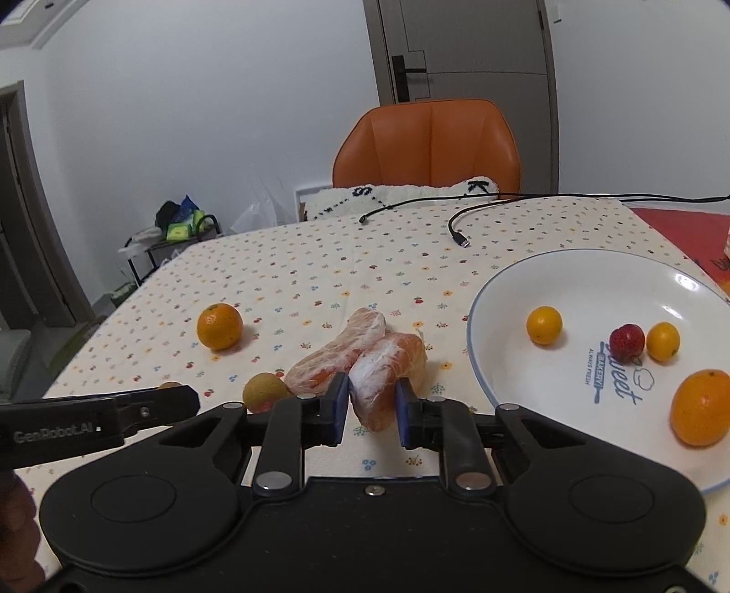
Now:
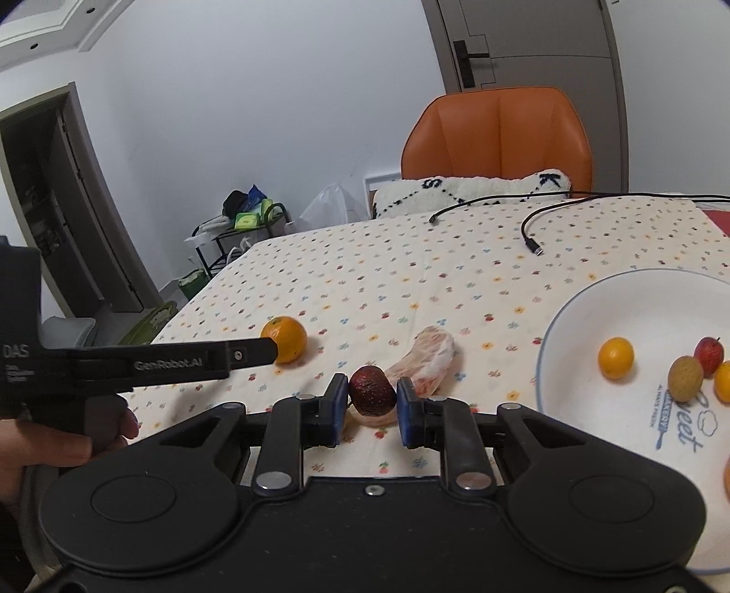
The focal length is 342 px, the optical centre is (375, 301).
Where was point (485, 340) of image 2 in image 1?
[415, 320]
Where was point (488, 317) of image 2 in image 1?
[418, 300]
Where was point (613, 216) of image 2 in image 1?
[539, 214]
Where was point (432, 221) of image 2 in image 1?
[362, 221]
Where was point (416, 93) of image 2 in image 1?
[351, 106]
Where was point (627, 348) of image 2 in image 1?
[554, 315]
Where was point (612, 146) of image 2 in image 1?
[542, 158]
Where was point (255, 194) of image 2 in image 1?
[187, 205]
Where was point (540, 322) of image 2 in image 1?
[468, 302]
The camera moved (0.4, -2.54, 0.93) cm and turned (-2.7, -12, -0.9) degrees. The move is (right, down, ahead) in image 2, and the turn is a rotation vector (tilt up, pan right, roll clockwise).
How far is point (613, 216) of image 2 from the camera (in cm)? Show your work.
Same point in image 1: (539, 214)
Lens distortion: too large to triangulate
Estimated depth ≈ 34.0 cm
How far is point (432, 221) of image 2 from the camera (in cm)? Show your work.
Same point in image 1: (362, 221)
Lens distortion: small
Corrected for the turn = (362, 221) rotated by (2.7, 12, 0.9) degrees = (436, 203)
Disparity in y = 203 - 221 = -18 px
Pixels from centre = 203 - 301 = -98 px
Depth = (focal length × move down - pixels from centre × move ahead) / disparity = (342 × (-2.54) - (-98) × 0.93) / (-18) = (-868.68 - (-91.14)) / (-18) = -777.54 / (-18) = 43.2 cm
